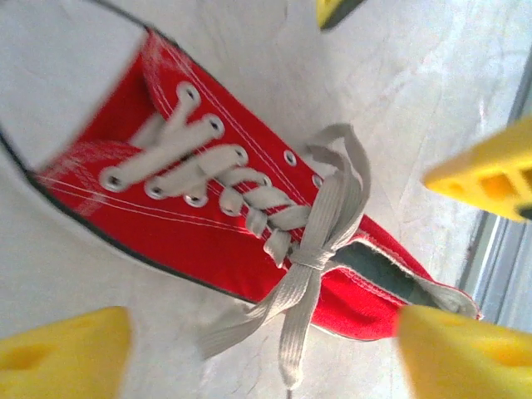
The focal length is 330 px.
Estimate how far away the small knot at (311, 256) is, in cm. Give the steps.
Actual size ≈ 1.3 cm
Edges: (293, 251), (328, 261)
Apparent size = √((328 - 293)² + (261 - 251)²) = 36 px
Depth = focal length · actual size / apparent size = 330 · 1.3 / 36 = 11.9 cm
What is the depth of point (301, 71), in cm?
20.5
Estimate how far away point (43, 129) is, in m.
0.11
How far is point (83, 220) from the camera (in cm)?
12.2
